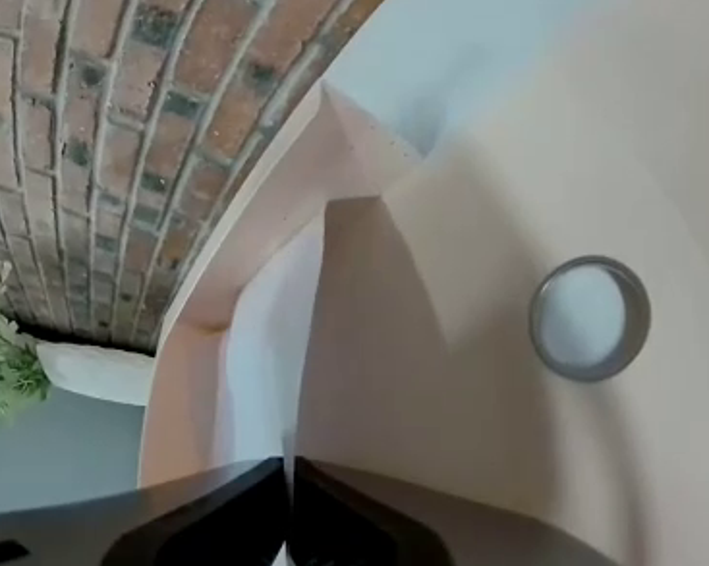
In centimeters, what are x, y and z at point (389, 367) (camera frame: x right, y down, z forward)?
(1.5, 3.4, 11.8)

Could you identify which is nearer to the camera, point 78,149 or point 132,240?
point 78,149

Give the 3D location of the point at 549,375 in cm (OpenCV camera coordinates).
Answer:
(5.0, 2.2, 6.7)

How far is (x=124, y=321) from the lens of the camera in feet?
2.005

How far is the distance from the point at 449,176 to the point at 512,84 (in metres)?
0.046

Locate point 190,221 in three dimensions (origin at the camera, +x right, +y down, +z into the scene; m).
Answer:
(-0.249, -0.102, 0.404)

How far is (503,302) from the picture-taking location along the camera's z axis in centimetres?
8.3

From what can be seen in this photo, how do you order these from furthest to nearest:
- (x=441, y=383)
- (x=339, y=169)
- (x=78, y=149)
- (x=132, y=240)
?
(x=132, y=240) > (x=78, y=149) > (x=339, y=169) > (x=441, y=383)

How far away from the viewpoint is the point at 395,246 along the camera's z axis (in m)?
0.125

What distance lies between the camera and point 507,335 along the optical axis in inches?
3.11

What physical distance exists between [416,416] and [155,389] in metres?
0.163

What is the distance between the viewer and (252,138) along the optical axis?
0.324m

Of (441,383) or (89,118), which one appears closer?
(441,383)

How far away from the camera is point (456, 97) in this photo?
123 mm

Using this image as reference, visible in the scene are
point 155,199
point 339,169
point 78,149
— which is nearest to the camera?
point 339,169

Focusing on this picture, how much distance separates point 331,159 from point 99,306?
744mm

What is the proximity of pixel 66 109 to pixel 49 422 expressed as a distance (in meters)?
0.719

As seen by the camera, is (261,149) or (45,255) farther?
(45,255)

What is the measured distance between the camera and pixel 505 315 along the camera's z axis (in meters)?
0.081

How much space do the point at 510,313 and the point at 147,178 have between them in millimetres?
433

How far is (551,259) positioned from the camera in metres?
0.076

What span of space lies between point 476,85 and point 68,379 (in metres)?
0.472

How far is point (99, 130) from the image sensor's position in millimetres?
253
